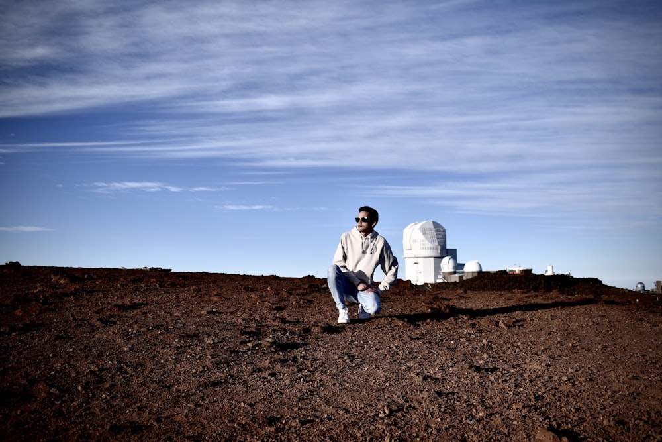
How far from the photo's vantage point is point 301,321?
31.6ft

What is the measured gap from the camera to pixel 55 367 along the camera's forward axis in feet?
22.3

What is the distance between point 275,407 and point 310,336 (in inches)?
111

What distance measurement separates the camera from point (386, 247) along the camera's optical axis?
9445mm

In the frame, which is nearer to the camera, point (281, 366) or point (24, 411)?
point (24, 411)

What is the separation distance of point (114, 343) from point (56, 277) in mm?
5758

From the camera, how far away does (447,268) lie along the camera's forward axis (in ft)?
137

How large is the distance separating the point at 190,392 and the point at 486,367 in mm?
3699

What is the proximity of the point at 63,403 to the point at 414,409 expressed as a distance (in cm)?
360

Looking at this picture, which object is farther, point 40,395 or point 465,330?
point 465,330

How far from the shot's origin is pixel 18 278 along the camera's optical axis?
41.5 ft

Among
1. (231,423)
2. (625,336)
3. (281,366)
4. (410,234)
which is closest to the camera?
(231,423)

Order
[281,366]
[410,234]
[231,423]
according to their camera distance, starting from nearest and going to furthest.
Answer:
[231,423], [281,366], [410,234]

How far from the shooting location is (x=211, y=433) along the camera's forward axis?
5.09m

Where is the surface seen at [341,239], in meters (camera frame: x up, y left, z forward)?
(-0.31, -0.17, 9.53)

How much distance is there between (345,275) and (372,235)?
809 millimetres

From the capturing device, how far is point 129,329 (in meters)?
8.39

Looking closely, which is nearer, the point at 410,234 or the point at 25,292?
the point at 25,292

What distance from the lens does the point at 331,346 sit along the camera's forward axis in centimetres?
799

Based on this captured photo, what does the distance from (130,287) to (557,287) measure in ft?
45.5

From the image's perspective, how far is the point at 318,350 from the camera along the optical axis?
25.4 feet

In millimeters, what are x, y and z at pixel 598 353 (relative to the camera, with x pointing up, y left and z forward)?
(-1884, -3811, 8000)

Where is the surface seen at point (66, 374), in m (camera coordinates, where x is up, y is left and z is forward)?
(-1.80, 3.10, 6.58)
